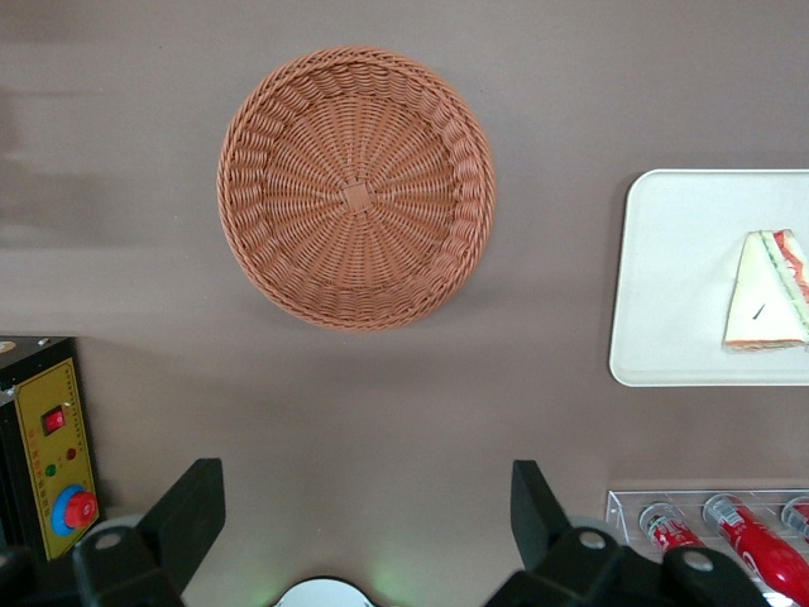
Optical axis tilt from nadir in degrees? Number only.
14
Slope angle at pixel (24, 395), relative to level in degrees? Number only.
89
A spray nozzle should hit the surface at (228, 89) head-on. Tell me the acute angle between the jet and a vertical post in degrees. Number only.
0
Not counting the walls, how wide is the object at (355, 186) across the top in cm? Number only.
27.4
